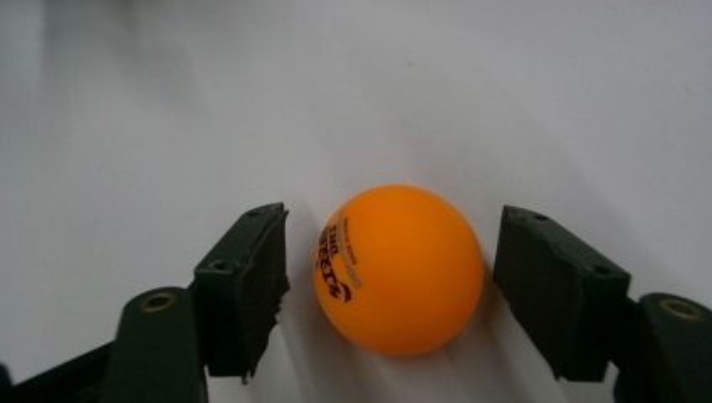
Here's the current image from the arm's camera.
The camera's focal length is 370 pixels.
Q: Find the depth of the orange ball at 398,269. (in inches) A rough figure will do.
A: approx. 3 in
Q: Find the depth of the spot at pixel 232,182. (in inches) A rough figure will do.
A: approx. 5 in
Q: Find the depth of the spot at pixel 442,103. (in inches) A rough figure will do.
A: approx. 5 in
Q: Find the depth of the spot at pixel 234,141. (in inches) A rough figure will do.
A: approx. 5 in
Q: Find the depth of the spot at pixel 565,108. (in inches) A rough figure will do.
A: approx. 5 in
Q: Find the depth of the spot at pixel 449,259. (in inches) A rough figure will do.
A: approx. 3 in
